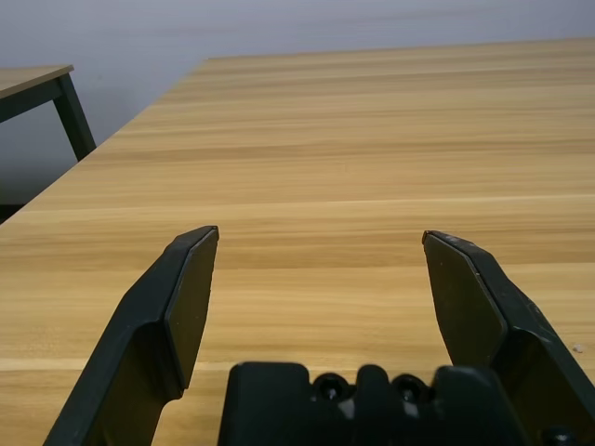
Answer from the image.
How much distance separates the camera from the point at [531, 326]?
about 7.4 centimeters
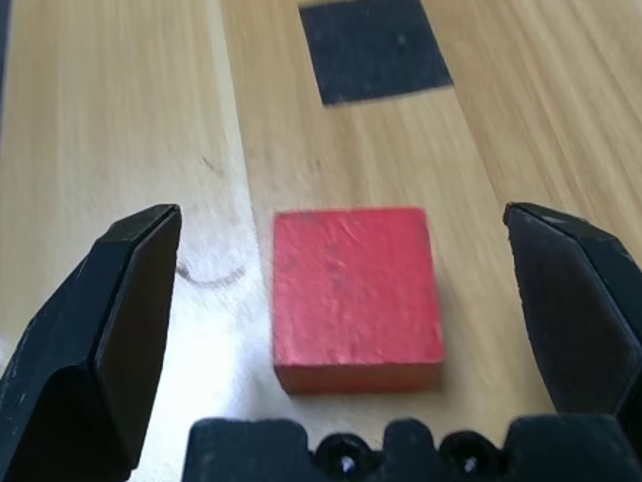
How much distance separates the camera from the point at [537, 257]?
about 10.9 centimeters
